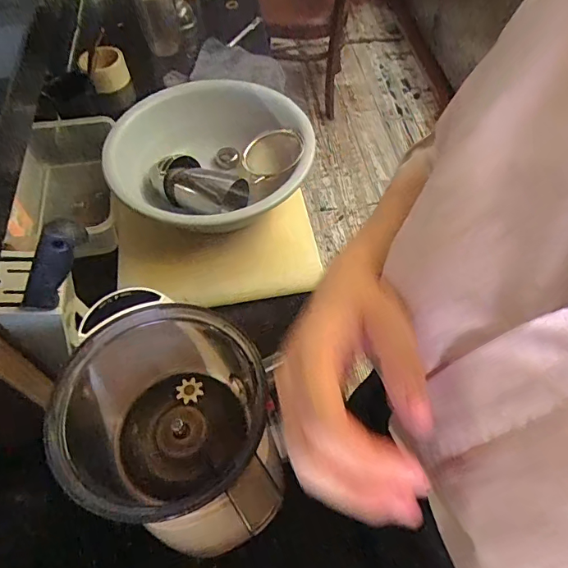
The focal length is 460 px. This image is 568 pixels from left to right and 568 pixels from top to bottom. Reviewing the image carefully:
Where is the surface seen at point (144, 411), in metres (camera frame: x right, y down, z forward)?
(-0.122, 0.112, 0.402)

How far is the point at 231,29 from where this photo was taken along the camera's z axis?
1.252m

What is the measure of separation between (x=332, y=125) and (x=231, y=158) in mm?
1618

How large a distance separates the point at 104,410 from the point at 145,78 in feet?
2.854

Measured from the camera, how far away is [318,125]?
7.352ft

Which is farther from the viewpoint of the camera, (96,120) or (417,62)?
(417,62)

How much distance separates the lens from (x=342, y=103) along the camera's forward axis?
7.734 ft

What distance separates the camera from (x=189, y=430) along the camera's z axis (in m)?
0.392

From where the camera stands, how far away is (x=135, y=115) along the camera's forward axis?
0.727m

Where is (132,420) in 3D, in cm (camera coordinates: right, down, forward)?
(-13.1, 11.8, 39.7)

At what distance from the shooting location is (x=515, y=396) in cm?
20.0

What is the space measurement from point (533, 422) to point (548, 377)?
20 millimetres

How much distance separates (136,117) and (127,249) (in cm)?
21.3

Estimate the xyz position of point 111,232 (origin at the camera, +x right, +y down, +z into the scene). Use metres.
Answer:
(-0.248, -0.074, 0.659)

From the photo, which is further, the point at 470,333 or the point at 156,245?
the point at 156,245

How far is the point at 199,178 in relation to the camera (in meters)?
0.705

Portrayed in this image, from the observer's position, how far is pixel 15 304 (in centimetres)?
44.5

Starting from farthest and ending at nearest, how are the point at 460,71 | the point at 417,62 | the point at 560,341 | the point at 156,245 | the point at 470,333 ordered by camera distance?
the point at 417,62 > the point at 460,71 > the point at 156,245 > the point at 470,333 > the point at 560,341

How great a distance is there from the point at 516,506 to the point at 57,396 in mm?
296

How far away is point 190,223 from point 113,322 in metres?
0.291

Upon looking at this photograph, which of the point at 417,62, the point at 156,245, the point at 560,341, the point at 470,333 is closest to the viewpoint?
the point at 560,341

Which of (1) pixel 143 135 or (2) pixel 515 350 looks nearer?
(2) pixel 515 350

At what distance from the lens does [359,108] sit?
235.6 centimetres
